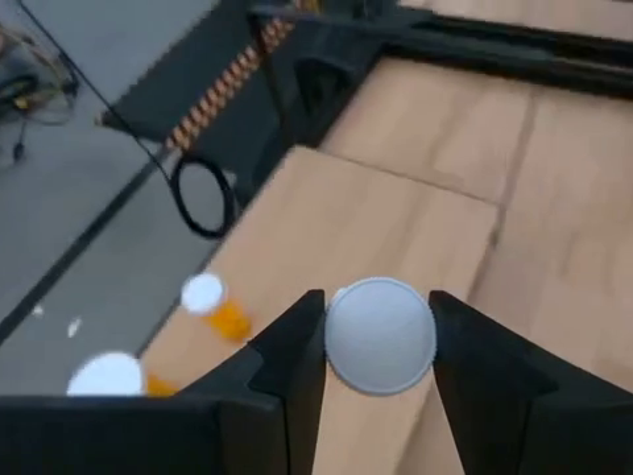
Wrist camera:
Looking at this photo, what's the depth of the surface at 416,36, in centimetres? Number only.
50.2
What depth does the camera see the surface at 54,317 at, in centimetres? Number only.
145.1
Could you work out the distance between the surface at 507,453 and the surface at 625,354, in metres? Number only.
0.301
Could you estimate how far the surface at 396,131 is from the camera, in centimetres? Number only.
45.3
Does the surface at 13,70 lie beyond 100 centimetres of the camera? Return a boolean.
true
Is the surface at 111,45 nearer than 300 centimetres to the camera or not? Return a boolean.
true
